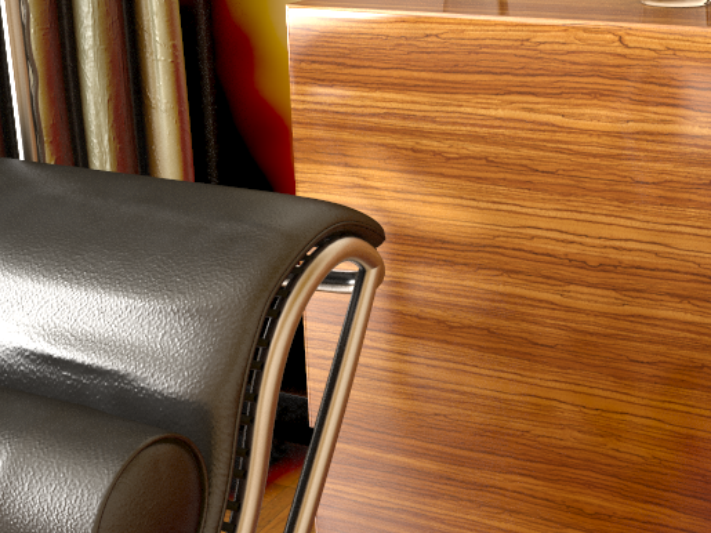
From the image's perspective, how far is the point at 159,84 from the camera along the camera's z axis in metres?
1.92

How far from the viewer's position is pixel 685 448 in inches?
57.2

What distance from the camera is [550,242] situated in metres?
1.45

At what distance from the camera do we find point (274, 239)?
3.33 ft

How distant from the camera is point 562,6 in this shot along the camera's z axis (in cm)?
145

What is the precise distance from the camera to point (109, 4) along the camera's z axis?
1.86m

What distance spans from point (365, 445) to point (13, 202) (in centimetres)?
71

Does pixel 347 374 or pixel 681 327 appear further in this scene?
pixel 681 327

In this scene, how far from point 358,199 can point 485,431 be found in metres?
0.34

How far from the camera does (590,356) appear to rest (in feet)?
4.85

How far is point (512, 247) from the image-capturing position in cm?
148

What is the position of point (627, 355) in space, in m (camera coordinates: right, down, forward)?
(0.33, 0.11, 1.45)

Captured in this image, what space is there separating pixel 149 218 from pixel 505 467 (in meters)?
0.71

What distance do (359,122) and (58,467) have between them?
2.49ft

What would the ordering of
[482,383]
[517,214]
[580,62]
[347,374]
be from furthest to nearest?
[482,383] > [517,214] > [580,62] > [347,374]

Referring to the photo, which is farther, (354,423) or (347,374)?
(354,423)

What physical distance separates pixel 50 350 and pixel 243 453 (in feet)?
0.61

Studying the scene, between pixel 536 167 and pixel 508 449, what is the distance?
1.26 feet

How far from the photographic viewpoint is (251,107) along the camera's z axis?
2154 millimetres

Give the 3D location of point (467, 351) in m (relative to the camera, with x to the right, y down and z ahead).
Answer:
(0.14, 0.11, 1.56)

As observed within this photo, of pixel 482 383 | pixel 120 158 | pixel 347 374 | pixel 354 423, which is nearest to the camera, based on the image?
pixel 347 374

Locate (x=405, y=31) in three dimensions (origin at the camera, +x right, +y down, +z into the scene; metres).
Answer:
(0.06, -0.28, 1.46)

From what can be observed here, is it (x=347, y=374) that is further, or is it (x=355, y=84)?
(x=355, y=84)
